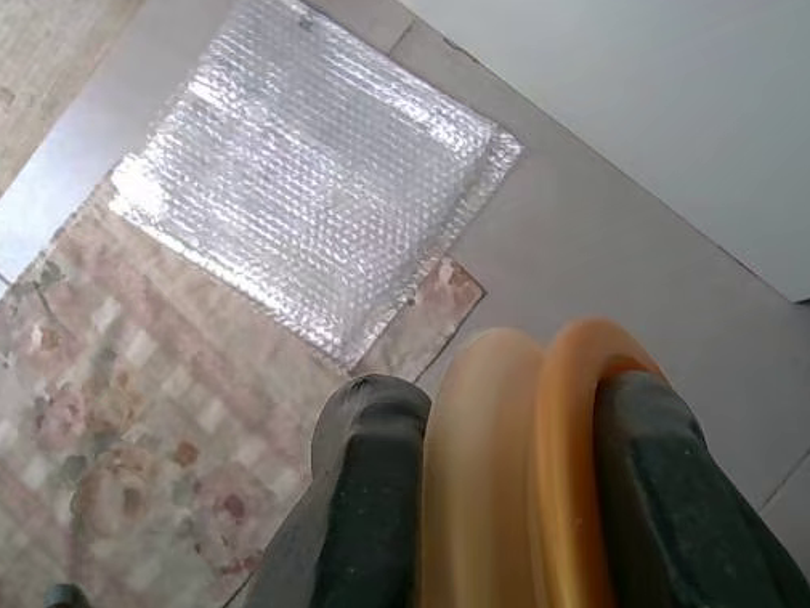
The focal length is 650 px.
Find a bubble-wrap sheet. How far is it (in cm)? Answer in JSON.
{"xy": [318, 170], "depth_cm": 66.7}
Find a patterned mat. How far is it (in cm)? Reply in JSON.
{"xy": [85, 427], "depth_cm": 69.9}
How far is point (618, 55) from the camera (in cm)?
47.2
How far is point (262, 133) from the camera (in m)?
0.671
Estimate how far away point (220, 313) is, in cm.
68.2
